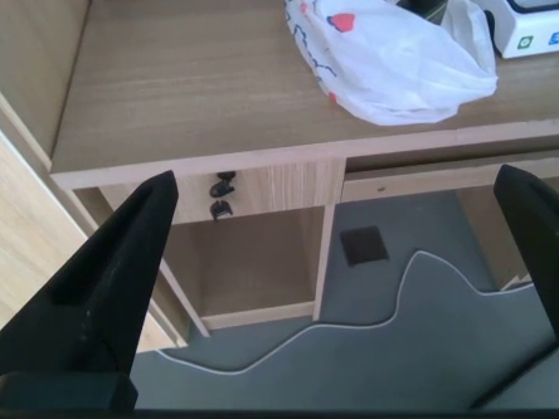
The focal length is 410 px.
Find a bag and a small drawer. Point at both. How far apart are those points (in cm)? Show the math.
Bag: at (403, 67), depth ≈ 41.1 cm
Small drawer: at (288, 186), depth ≈ 52.6 cm
Offset across the image ≈ 16.4 cm
Depth offset = 52.6 - 41.1 = 11.5 cm
Distance = √(offset across the image² + depth offset²) = √(16.4² + 11.5²) = 20.0 cm
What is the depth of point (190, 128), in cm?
45.8
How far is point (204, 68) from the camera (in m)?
0.52
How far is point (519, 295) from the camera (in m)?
1.08
